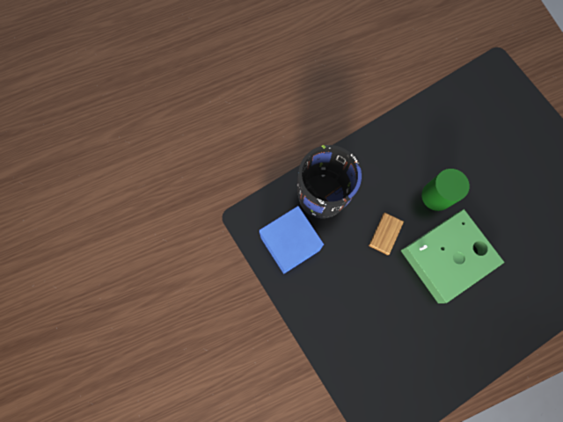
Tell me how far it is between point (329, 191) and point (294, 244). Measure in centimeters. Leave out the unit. 12.2
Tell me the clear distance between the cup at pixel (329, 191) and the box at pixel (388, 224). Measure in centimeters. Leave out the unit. 5.7
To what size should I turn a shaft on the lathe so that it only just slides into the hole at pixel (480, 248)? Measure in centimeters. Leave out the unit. 2.1
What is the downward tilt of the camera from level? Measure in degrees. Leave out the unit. 77
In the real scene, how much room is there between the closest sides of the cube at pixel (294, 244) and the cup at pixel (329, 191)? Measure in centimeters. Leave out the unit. 1.1
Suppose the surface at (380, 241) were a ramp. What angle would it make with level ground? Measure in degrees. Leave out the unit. 0
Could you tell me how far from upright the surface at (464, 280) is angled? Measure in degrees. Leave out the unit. 90
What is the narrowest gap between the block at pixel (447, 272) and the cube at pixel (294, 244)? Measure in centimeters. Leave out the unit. 12.1
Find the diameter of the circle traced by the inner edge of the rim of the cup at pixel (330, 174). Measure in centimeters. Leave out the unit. 7.3
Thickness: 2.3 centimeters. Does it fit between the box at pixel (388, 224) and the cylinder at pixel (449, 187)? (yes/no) Yes.
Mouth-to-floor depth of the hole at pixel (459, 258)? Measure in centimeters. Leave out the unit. 0.4
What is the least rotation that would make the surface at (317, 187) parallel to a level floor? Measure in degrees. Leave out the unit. 0
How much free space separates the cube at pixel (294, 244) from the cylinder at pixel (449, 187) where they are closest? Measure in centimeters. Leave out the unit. 17.7
